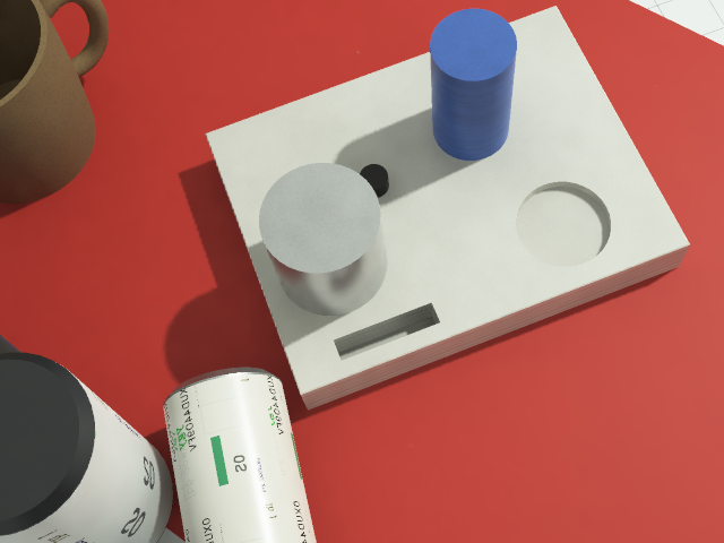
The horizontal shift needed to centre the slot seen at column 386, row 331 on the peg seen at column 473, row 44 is 11.2 centimeters.
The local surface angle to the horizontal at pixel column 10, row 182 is 85 deg.
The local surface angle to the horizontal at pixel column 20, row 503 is 0 deg.
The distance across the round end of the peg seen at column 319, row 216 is 5.2 centimeters.
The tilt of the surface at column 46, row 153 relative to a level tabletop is 86 deg.
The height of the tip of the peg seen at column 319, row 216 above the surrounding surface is 5.0 centimeters.
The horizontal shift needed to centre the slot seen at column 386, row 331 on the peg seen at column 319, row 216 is 4.2 centimeters.
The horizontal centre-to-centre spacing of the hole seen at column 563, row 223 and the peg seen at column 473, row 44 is 6.7 centimeters.
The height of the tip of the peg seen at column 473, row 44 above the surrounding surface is 6.9 centimeters.
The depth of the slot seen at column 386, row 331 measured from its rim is 1.9 centimeters.
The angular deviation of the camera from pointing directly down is 23 deg.
